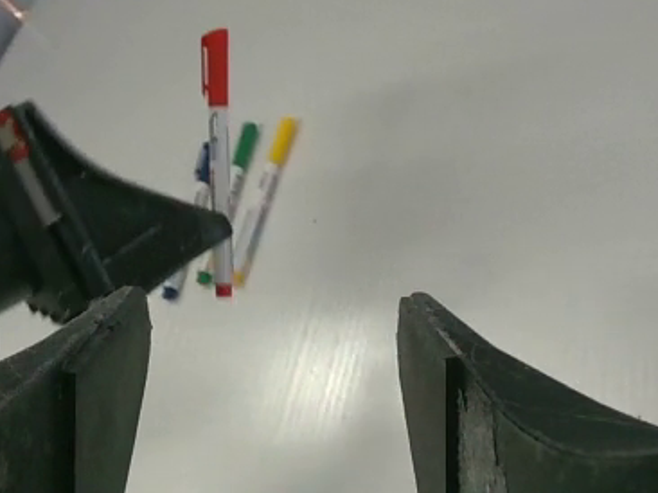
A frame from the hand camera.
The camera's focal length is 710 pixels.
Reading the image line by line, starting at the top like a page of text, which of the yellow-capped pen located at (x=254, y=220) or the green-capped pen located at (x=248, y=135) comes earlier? The green-capped pen
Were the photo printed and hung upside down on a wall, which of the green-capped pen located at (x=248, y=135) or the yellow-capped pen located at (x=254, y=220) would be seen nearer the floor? The green-capped pen
